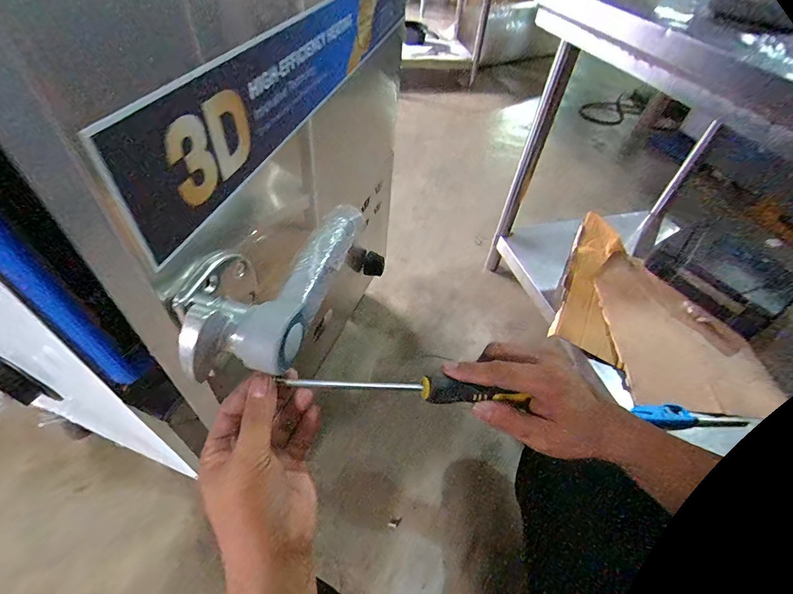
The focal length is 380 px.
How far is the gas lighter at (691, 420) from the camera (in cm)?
77.7
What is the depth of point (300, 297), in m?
0.27
